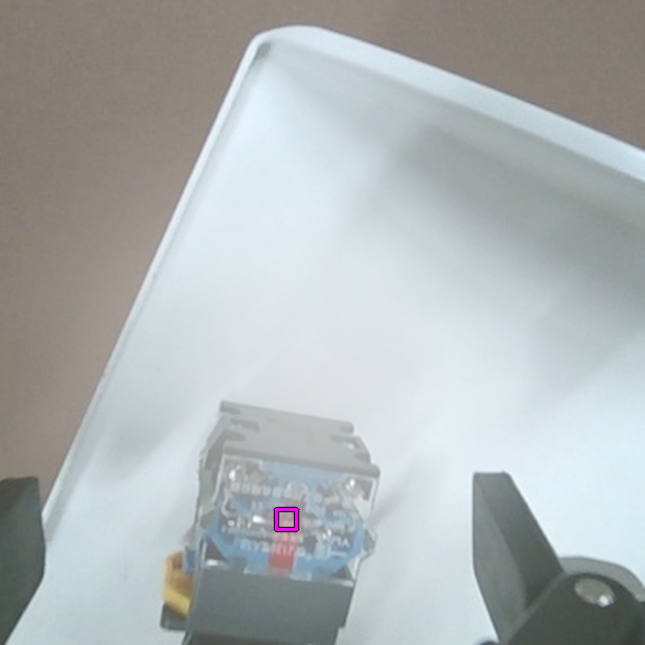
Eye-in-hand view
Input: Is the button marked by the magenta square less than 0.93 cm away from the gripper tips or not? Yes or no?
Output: no
